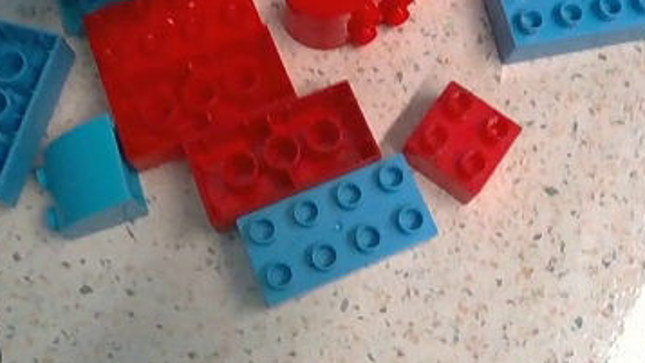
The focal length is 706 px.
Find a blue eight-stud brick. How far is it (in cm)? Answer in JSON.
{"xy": [336, 230], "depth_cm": 24.0}
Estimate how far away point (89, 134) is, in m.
0.240
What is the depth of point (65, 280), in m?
0.252
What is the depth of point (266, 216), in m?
0.238
